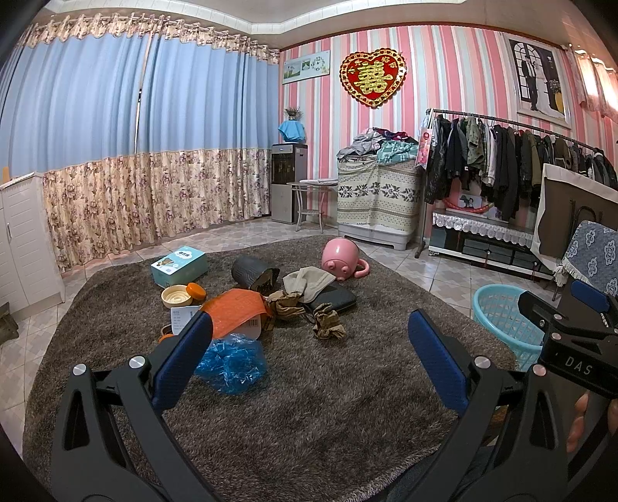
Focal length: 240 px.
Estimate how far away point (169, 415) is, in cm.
17.3
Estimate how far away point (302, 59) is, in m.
2.550
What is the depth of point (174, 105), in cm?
186.1
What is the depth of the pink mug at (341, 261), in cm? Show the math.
Physical span ≈ 8.8 cm
Endpoints: (329, 241), (351, 276)
Span in the image = √((351 − 329)² + (276 − 241)²) = 41 px
Depth = focal length × physical span ÷ span in the image = 240 × 8.8 ÷ 41 = 51.5 cm
